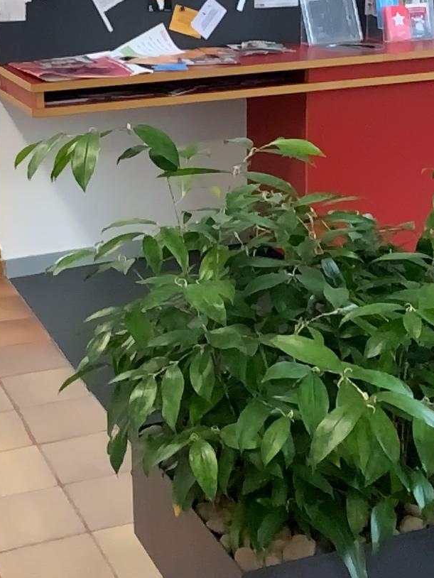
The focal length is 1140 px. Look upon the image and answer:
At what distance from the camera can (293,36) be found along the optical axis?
4.73 metres

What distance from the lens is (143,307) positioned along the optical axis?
1.91 metres

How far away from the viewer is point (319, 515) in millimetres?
1788

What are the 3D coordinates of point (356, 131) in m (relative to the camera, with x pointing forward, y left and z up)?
(4.59, -0.57, 0.63)

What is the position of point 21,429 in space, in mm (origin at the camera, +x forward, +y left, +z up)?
(3354, 569, -409)

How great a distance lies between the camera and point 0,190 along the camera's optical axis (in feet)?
15.0

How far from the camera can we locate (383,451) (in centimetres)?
158

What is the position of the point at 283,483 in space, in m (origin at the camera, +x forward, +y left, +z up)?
(1.75, -0.10, -0.29)

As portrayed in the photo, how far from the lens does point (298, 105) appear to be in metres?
4.52

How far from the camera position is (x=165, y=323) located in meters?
1.90

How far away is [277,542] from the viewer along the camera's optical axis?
180 centimetres

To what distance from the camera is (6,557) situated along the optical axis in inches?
108
